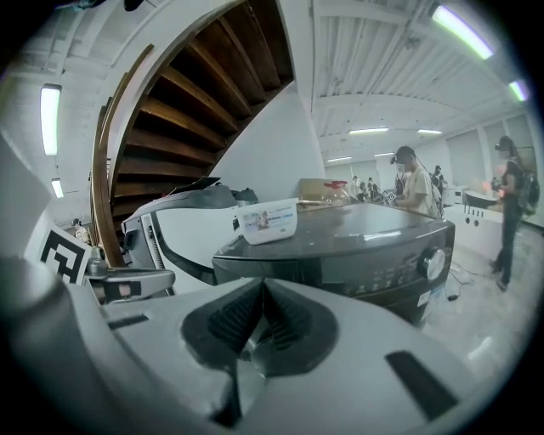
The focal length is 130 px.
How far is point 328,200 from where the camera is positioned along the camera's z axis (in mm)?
923

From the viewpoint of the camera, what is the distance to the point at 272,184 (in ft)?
5.21

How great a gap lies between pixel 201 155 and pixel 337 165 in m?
4.49

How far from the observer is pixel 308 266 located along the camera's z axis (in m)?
0.21

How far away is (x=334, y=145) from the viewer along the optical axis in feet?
11.21

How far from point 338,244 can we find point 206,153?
1.74 metres

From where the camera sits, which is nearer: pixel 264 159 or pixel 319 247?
pixel 319 247

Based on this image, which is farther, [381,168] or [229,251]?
[381,168]

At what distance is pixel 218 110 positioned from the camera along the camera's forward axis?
100.7 cm

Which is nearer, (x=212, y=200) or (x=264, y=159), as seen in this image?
(x=212, y=200)

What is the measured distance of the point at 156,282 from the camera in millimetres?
131

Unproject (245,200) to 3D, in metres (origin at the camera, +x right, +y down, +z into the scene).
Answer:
(-0.204, -0.165, 1.179)

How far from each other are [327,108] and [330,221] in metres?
2.65

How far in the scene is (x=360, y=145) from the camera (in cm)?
342.1

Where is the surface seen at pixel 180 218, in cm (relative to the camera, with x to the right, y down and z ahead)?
(-34.4, 0.4, 45.7)

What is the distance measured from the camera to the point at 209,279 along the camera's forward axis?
483mm

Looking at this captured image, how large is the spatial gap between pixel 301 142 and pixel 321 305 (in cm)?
175.7

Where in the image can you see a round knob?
(435, 262)
